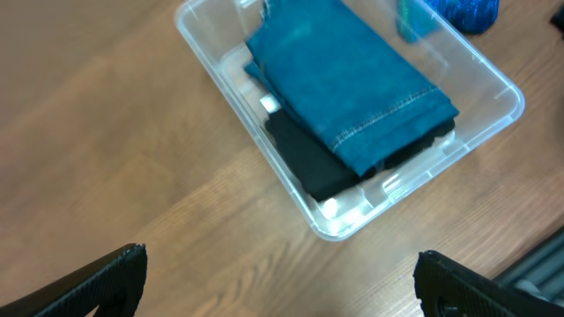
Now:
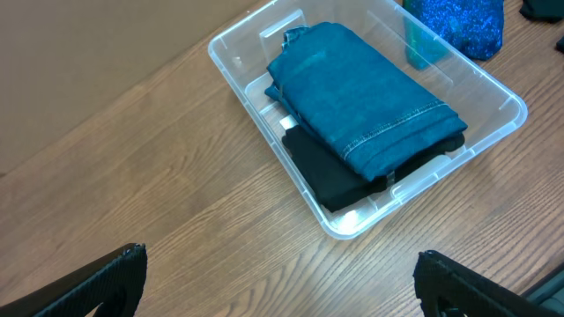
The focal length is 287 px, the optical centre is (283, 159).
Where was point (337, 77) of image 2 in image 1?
[324, 55]
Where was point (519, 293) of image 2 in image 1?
[495, 275]
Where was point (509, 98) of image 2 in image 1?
[507, 88]
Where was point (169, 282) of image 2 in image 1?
[153, 274]
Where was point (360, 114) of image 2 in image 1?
[350, 101]
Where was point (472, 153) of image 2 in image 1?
[466, 149]
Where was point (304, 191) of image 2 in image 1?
[290, 190]
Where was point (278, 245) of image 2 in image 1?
[264, 234]
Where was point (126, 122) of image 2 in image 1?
[88, 102]
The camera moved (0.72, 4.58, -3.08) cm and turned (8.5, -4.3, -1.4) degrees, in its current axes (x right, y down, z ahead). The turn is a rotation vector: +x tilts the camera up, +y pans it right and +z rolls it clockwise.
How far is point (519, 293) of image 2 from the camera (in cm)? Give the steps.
In image 1: (495, 275)
Lens distortion: small
Without the rotation = (495, 275) rotated by (-8.5, 4.3, 1.4) degrees = (546, 344)
Disparity in y = 344 - 293 = 51 px
Pixels from centre = 344 - 159 = 185 px
Depth = (focal length * move down - pixels from centre * move ahead) / disparity = (287 * 4.58 - 185 * (-3.08)) / 51 = (1314.46 - (-569.8)) / 51 = 1884.26 / 51 = 36.9 cm
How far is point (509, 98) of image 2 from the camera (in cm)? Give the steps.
In image 1: (507, 88)
Lens distortion: small
Without the rotation = (507, 88) rotated by (-8.5, 4.3, 1.4) degrees = (539, 135)
Disparity in y = 135 - 98 = 37 px
Pixels from centre = 135 - 159 = -24 px
Depth = (focal length * move down - pixels from centre * move ahead) / disparity = (287 * 4.58 - (-24) * (-3.08)) / 37 = (1314.46 - 73.92) / 37 = 1240.54 / 37 = 33.5 cm
